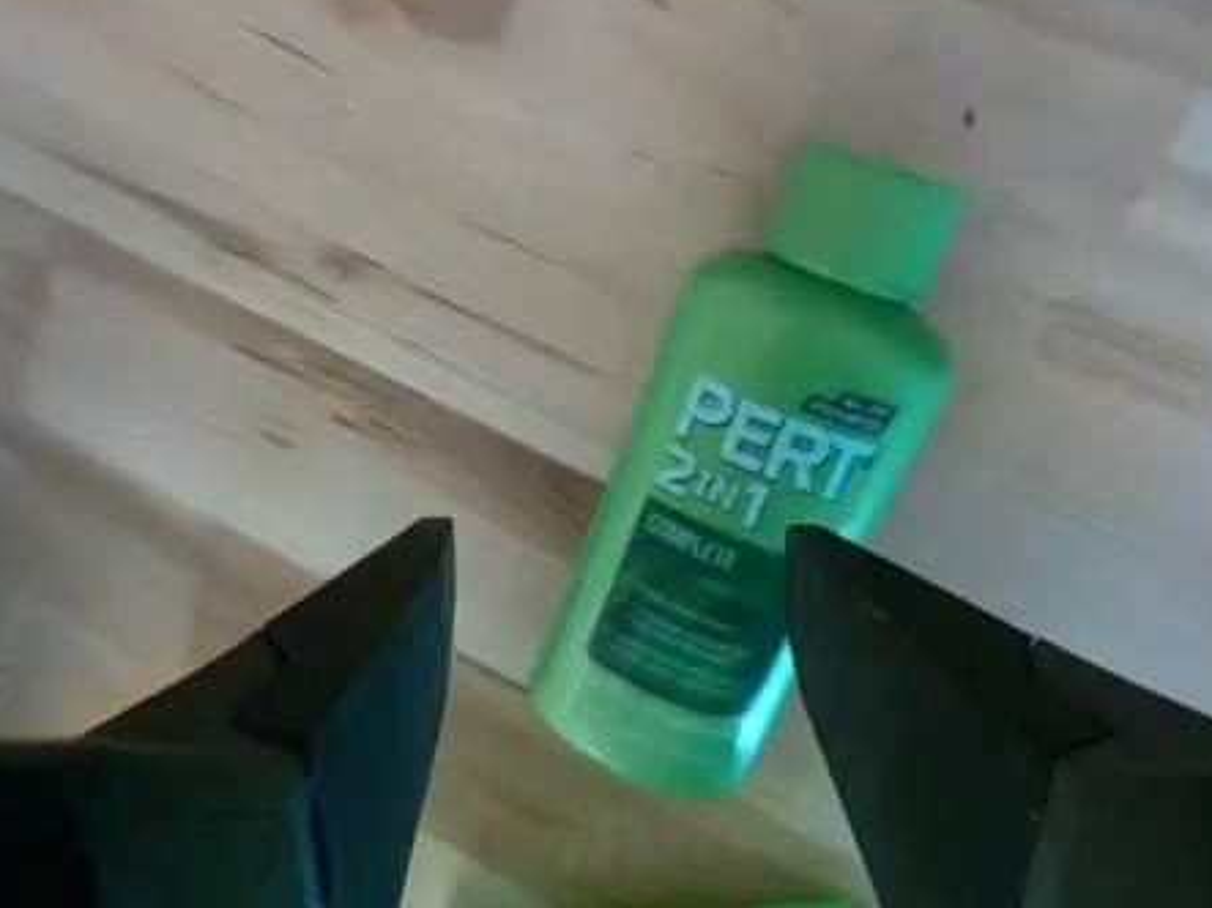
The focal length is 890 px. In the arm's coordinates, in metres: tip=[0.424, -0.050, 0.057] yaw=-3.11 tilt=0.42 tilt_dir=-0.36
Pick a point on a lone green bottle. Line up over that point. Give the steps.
Lone green bottle: pixel (745, 559)
Going straight down, the gripper lands at: (663, 543)
Gap right in the image ≈ 0.012 m
Gap up in the image ≈ 0.000 m
Image right, in the arm's axes = (cos(yaw), sin(yaw)) = (cos(-3.11), sin(-3.11)) = (-1.000, -0.032)
Image up, in the arm's axes = (-sin(yaw), cos(yaw)) = (0.032, -1.000)
Move = gap right × image right + gap up × image up = 0.012 × (-1.000, -0.032) + 0.000 × (0.032, -1.000) = (-0.012, 0.000) m
Target = tip + move = (0.424, -0.050) + (-0.012, 0.000) = (0.412, -0.050) m
Length of the move = √((-0.012)² + 0.000²) = 0.012 m
Lined up before the move (within 0.02 m)? 0.012 < 0.02, so yes
